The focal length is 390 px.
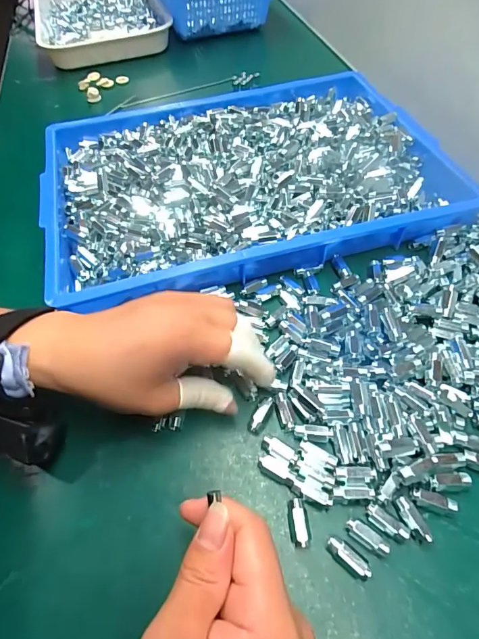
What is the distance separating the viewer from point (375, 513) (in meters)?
0.27

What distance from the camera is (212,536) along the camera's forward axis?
0.656 feet

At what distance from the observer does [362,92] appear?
20.26 inches

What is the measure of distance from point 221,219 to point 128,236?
0.09m

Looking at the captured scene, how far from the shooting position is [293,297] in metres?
0.36

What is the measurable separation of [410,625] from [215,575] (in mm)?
135

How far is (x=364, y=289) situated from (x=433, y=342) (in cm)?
7.2

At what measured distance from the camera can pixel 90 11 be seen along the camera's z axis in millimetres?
752

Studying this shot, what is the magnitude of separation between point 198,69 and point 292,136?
0.33 m

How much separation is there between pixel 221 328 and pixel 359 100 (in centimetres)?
41.1

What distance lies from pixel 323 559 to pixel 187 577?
0.359ft

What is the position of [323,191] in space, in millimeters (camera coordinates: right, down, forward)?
(87, -135, 404)

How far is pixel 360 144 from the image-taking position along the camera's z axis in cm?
43.9

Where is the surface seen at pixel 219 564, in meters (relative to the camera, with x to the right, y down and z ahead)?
(-0.010, 0.116, 0.195)

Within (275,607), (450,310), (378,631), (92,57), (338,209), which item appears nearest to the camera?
(275,607)

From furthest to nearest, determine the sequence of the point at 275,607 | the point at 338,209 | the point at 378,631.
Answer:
the point at 338,209 → the point at 378,631 → the point at 275,607

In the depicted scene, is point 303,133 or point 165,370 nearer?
point 165,370

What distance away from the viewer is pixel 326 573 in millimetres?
258

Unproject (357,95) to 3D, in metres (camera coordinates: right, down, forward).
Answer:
(0.159, -0.304, 0.513)

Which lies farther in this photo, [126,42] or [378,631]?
[126,42]

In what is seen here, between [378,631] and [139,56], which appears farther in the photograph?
[139,56]

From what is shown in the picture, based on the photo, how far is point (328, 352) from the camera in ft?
1.06

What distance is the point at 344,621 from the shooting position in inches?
9.65
